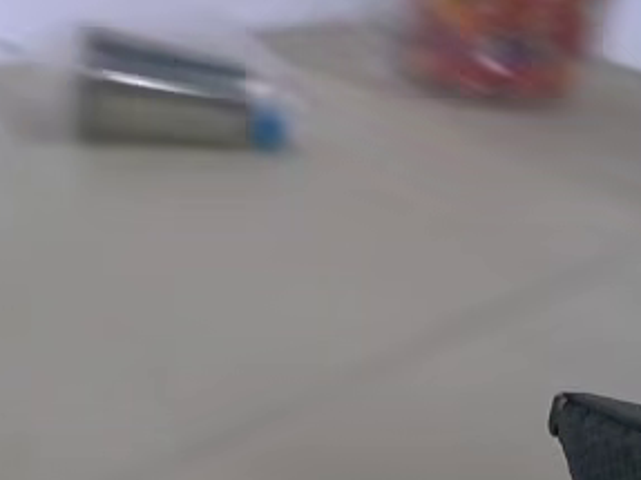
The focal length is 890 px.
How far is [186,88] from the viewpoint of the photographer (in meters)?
0.469

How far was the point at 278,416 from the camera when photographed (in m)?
0.278

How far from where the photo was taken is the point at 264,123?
493mm

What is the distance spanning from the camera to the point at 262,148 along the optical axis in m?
0.507

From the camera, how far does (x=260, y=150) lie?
19.83 inches

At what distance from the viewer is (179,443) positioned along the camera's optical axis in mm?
259

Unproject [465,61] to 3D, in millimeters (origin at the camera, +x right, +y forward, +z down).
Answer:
(92, 614, -115)

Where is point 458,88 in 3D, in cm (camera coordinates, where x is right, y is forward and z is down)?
(8.9, 62.2, -9.9)

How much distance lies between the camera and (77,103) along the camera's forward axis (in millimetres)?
453

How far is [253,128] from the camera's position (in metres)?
0.490

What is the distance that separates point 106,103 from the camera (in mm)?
454
